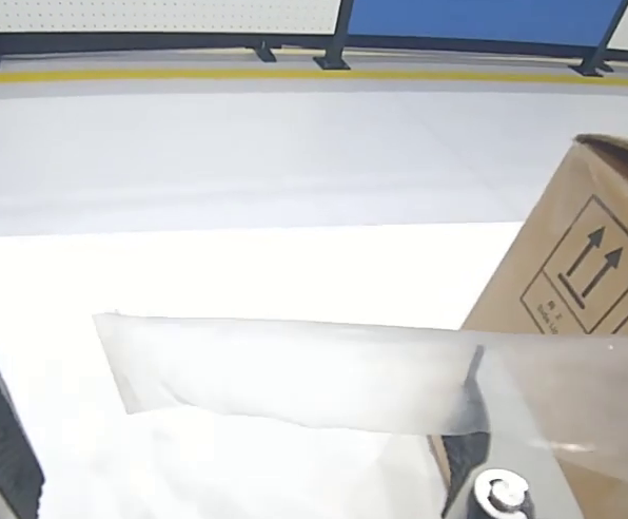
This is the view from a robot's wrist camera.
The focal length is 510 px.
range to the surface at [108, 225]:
1313 millimetres
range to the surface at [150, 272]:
328 millimetres
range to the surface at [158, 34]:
2099 millimetres
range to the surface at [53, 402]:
241 millimetres
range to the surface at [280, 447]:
253 millimetres
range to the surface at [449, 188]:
1777 millimetres
